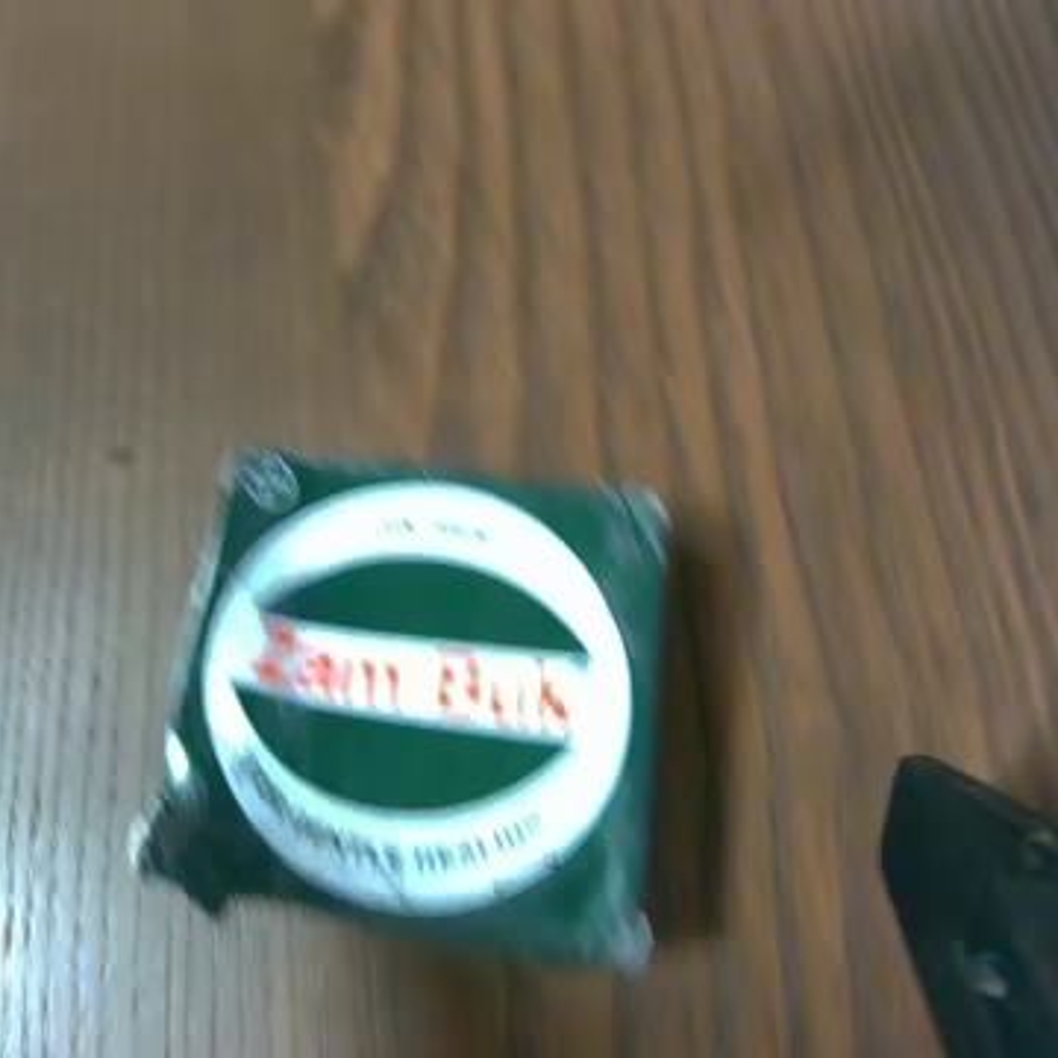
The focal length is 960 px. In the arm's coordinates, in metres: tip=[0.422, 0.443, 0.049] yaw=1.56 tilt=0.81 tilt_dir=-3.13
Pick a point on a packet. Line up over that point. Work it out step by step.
Packet: at (415, 706)
Going straight down, the gripper lands at: (394, 881)
Gap right in the picture ≈ 0.002 m
Gap up in the picture ≈ 0.021 m
Picture right, in the arm's axes = (cos(yaw), sin(yaw)) = (cos(1.56), sin(1.56)) = (0.011, 1.000)
Picture up, in the arm's axes = (-sin(yaw), cos(yaw)) = (-1.000, 0.011)
Move = gap right * picture right + gap up * picture up = 0.002 * (0.011, 1.000) + 0.021 * (-1.000, 0.011) = (-0.021, 0.002) m
Target = tip + move = (0.422, 0.443) + (-0.021, 0.002) = (0.401, 0.445) m
Distance to move = sqrt((-0.021)^2 + 0.002^2) = 0.021 m
Lined up before the move (within 0.02 m)? 0.021 >= 0.02, so no
